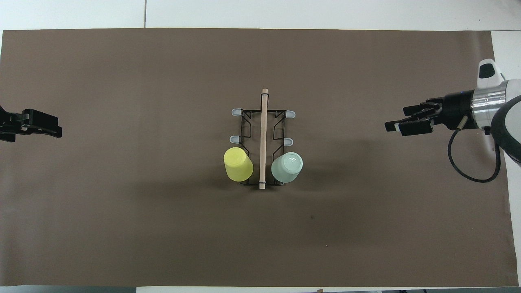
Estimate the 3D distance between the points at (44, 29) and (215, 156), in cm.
70.9
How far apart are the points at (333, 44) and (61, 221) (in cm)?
99.6
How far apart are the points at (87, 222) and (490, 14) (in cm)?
143.4
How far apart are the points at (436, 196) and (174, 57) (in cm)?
91.8
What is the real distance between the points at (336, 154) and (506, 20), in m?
0.718
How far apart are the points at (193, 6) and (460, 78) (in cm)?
88.8
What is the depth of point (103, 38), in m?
0.895
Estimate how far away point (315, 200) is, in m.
0.841
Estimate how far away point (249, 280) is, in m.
0.812
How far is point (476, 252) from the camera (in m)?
0.818
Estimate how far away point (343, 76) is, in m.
0.882
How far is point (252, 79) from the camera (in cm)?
88.5
